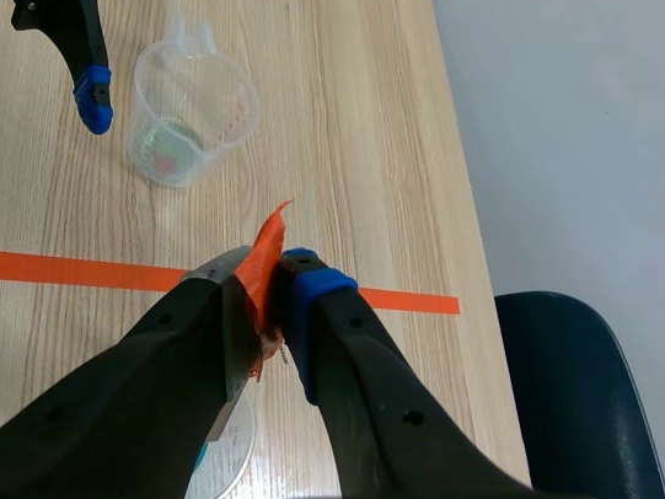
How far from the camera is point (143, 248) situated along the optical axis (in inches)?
14.90

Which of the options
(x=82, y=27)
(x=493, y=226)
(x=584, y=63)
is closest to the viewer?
(x=82, y=27)

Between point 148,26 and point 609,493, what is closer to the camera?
point 148,26

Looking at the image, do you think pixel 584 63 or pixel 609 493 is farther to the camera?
pixel 584 63

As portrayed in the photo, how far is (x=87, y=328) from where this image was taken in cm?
33.8

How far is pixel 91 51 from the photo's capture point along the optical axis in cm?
23.0

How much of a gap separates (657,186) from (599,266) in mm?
250

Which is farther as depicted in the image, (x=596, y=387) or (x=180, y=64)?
(x=596, y=387)

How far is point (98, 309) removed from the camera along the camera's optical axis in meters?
0.346

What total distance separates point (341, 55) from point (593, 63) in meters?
0.510

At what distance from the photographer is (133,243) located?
1.231 ft

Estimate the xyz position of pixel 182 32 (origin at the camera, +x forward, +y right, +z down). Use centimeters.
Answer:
(46.9, -14.8, -21.3)

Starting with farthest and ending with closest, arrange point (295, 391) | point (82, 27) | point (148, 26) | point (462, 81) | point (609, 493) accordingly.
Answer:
point (462, 81) → point (609, 493) → point (148, 26) → point (295, 391) → point (82, 27)

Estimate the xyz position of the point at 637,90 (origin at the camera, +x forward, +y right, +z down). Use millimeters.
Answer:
(830, 521, -273)

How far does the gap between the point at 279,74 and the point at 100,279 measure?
0.964 feet

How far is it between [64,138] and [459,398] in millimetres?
445

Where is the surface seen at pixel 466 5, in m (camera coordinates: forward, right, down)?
(0.859, 0.237, -0.433)

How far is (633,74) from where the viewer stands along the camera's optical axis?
0.816 metres

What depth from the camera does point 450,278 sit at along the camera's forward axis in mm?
560

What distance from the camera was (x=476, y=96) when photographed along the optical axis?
972 mm

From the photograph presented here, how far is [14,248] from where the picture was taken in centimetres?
32.9

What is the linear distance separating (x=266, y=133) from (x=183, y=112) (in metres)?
0.084

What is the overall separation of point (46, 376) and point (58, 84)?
23.3 cm
